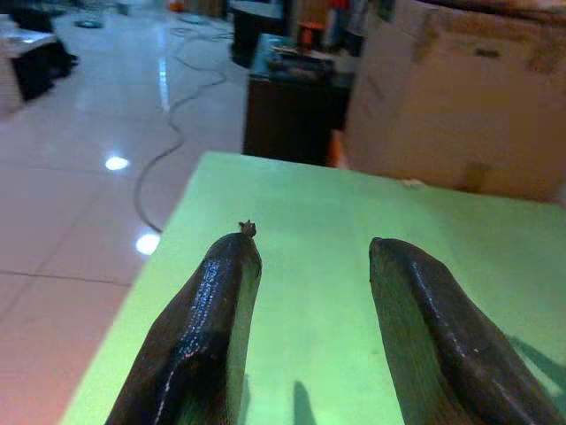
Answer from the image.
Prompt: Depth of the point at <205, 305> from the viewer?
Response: 66mm.

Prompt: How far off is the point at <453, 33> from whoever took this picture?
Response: 474mm.

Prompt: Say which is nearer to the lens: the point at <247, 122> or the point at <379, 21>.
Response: The point at <379, 21>.

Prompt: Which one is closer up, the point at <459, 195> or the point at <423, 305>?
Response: The point at <423, 305>.

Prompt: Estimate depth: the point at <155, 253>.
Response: 380mm.

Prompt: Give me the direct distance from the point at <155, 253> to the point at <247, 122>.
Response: 611mm.

